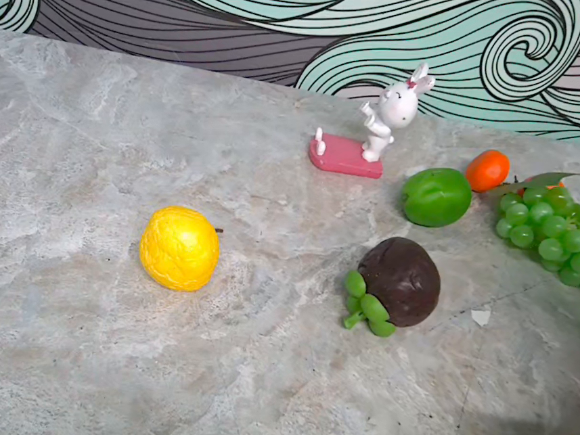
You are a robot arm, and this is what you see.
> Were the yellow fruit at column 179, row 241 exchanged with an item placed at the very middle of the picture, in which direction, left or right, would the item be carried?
Left
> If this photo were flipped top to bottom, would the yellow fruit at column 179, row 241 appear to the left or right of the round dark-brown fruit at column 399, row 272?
Left
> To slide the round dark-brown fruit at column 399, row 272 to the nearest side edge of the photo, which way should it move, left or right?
Right
